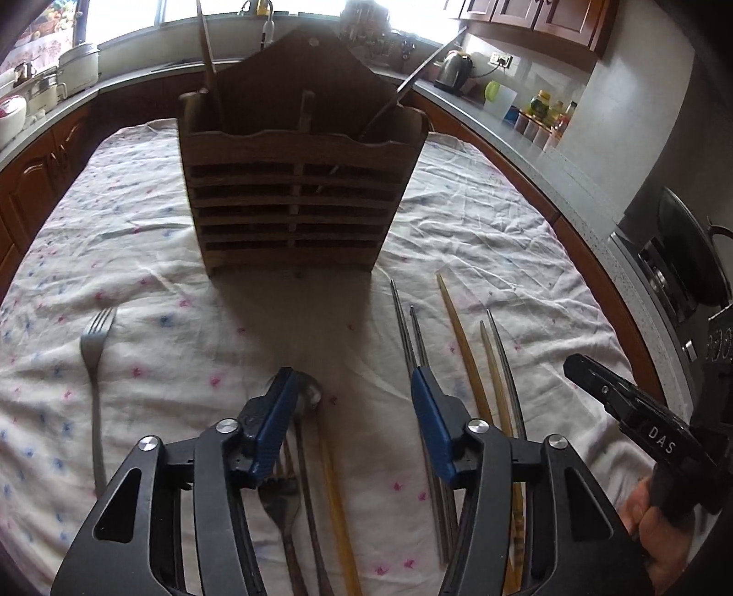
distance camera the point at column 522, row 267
30.7 centimeters
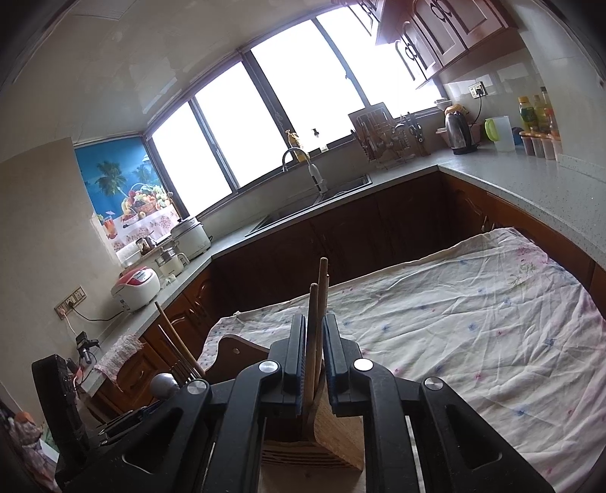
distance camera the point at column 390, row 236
115.8 centimeters
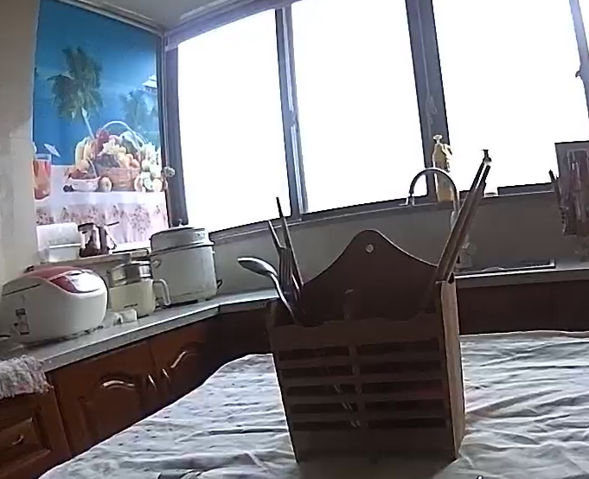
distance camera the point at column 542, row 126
199.6 centimeters
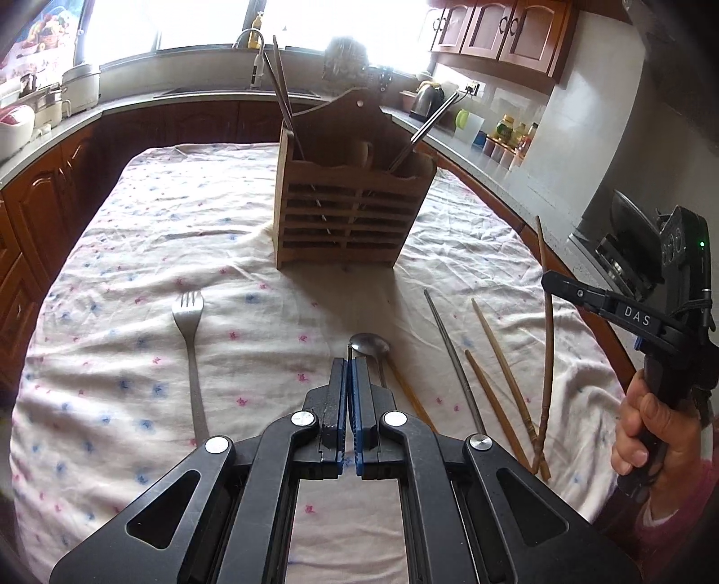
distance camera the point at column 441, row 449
6.2 centimeters
